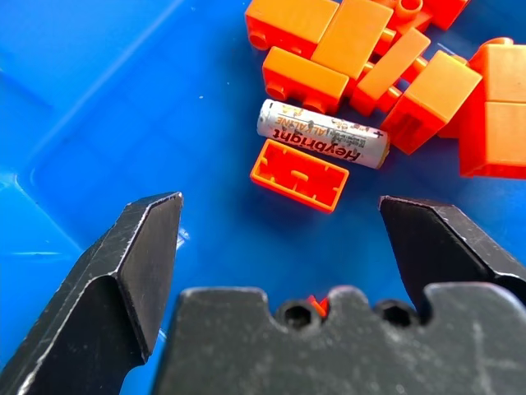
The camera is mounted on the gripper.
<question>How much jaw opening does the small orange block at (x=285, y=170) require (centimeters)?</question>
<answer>1.6 cm</answer>
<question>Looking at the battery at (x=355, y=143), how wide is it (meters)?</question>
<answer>0.013 m</answer>
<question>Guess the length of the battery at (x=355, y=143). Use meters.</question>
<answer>0.047 m</answer>
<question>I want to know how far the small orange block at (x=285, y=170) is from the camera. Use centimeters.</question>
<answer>11.6 cm</answer>
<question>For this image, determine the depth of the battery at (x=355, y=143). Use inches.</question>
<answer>4.5 in</answer>
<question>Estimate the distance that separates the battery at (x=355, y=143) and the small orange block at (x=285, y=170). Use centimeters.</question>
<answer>2.6 cm</answer>
